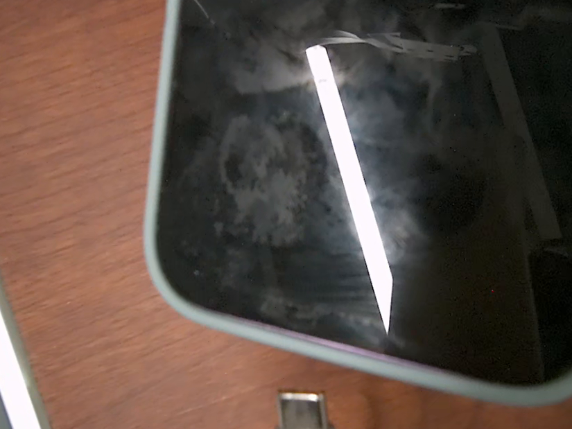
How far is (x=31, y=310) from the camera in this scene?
0.15 m

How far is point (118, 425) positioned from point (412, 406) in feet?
0.30

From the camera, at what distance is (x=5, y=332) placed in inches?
5.95

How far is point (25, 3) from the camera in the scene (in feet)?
0.49

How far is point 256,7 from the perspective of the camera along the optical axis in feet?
0.28

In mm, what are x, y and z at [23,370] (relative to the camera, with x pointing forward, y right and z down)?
(152, -81, 46)

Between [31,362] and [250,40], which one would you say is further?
[31,362]

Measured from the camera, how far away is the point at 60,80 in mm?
149

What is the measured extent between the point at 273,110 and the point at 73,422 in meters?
0.12

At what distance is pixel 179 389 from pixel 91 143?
0.250 feet

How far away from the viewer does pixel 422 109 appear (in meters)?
0.07

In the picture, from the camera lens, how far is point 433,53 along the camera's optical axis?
0.07m

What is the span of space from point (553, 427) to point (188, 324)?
0.12 m

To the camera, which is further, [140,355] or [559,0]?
[140,355]

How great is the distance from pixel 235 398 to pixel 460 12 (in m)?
0.12

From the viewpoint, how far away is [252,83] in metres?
0.08

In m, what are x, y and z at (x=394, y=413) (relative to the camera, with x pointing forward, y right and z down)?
(0.142, 0.034, 0.058)

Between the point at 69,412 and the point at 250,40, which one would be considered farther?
the point at 69,412

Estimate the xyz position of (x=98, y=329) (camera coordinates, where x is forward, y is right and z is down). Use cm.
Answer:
(14.9, -5.8, 3.4)

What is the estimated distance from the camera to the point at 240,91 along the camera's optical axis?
85 millimetres

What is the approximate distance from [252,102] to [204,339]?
0.09 m
